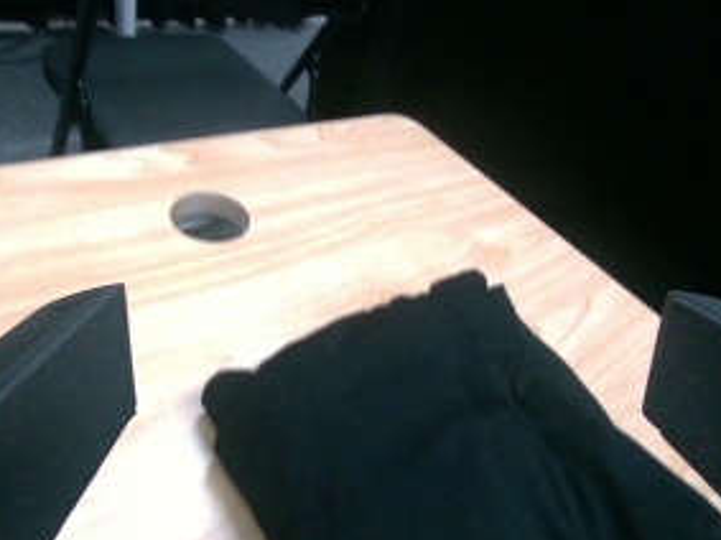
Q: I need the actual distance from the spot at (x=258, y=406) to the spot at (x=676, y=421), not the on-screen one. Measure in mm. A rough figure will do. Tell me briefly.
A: Around 158 millimetres.
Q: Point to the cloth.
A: (x=454, y=426)
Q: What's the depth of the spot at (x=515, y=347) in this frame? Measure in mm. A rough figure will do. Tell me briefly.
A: Approximately 278 millimetres.
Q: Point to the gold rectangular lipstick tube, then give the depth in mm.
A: I'd need a view that shows the gold rectangular lipstick tube, and this one doesn't.
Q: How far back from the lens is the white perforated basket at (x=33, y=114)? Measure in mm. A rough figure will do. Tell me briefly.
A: I can't tell, because I don't see any white perforated basket.
